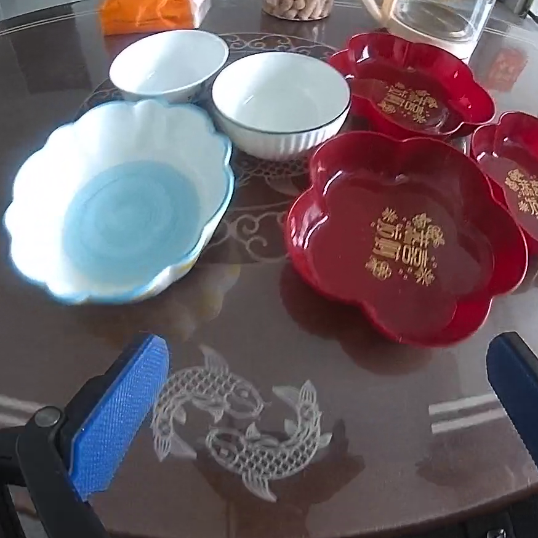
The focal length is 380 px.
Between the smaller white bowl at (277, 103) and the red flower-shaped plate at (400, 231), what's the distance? 15.3 cm
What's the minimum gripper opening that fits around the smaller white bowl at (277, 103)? 10.8 cm
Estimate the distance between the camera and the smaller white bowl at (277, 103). 32.0 cm
